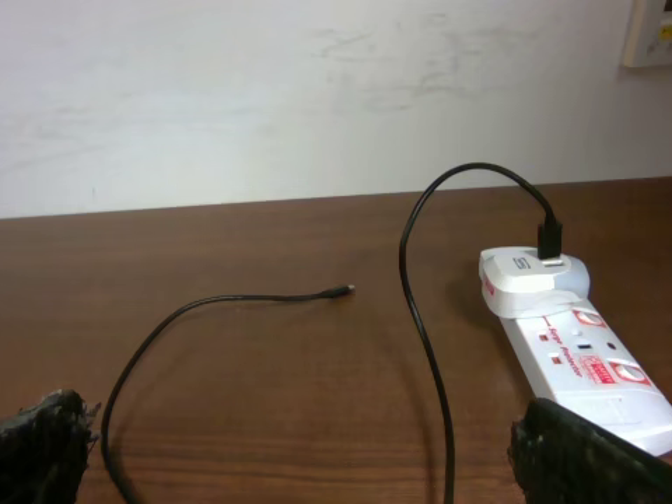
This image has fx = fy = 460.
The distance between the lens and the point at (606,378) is 29 centimeters.
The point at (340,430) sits 30 centimeters from the camera.
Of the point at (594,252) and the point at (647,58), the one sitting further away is the point at (647,58).
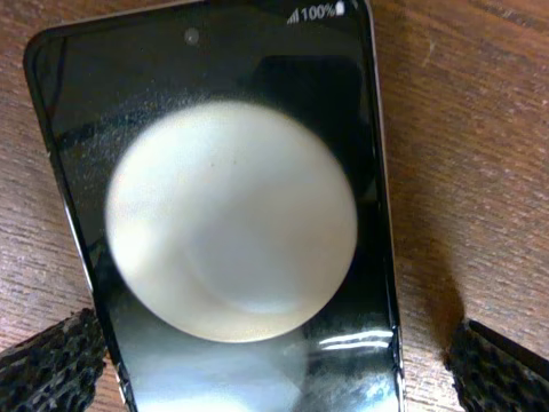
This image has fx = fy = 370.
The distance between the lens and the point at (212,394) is 10 centimeters.
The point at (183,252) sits 9 centimeters from the camera.
